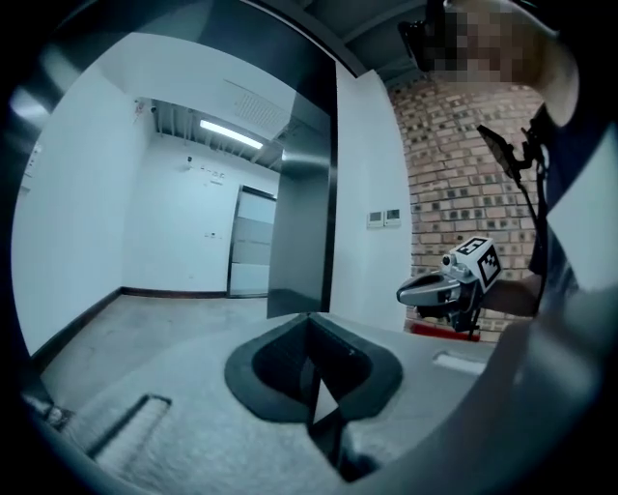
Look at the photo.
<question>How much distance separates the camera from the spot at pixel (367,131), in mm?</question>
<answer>755mm</answer>
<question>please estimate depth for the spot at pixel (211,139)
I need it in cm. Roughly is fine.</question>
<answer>243cm</answer>
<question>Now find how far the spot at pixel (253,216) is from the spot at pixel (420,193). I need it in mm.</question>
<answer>3347mm</answer>
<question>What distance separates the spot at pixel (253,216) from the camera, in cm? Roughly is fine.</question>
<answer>338cm</answer>
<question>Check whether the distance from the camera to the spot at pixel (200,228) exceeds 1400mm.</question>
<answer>Yes</answer>
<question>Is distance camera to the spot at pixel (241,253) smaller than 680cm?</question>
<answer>Yes</answer>
